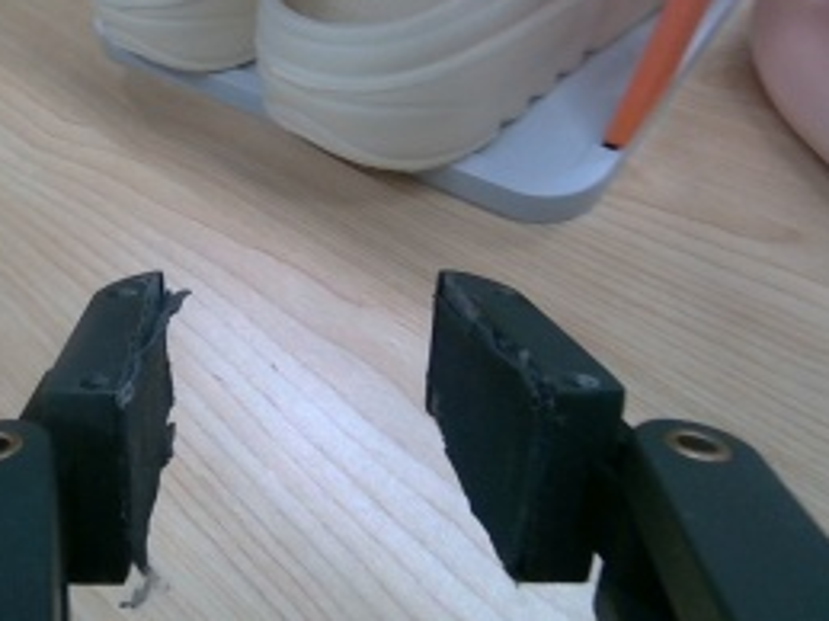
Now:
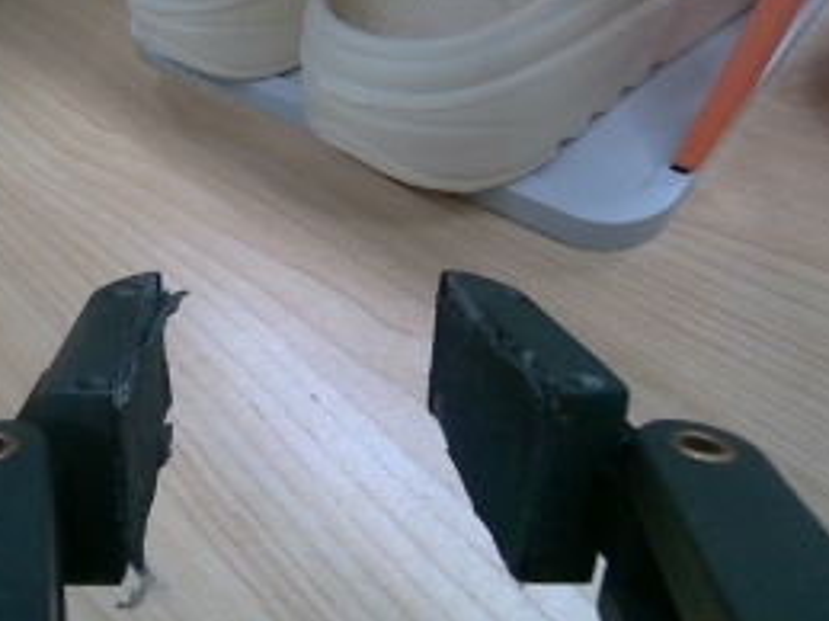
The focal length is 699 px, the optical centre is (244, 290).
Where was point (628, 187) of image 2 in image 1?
[564, 163]
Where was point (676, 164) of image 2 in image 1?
[607, 142]
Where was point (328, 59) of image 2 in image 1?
[280, 46]
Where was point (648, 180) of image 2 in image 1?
[581, 157]
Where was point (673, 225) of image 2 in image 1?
[606, 198]
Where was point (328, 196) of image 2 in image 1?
[286, 181]
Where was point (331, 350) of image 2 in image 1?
[289, 322]
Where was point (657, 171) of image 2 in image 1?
[590, 148]
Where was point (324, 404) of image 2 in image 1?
[284, 373]
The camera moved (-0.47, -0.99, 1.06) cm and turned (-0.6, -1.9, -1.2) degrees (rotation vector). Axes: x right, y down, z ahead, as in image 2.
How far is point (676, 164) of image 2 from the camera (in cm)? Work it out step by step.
Same point in image 1: (607, 142)
Lens distortion: small
Corrected for the turn = (607, 142) rotated by (0.6, 1.9, 1.2) degrees = (641, 140)
Parallax in x = 641 - 676 = -35 px
Pixels from centre = 641 - 244 = 397 px
Depth = (focal length * move right - pixels from centre * move ahead) / parallax = (699 * (-0.47) - 397 * 1.06) / (-35) = (-328.53 - 420.82) / (-35) = -749.35 / (-35) = 21.4 cm
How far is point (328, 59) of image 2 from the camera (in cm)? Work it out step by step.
Same point in image 1: (280, 46)
Lens distortion: small
Corrected for the turn = (280, 46) rotated by (0.6, 1.9, 1.2) degrees = (309, 38)
Parallax in y = 38 - 59 = -21 px
Pixels from centre = 38 - 290 = -252 px
Depth = (focal length * move down - pixels from centre * move ahead) / parallax = (699 * (-0.99) - (-252) * 1.06) / (-21) = (-692.01 - (-267.12)) / (-21) = -424.89 / (-21) = 20.2 cm
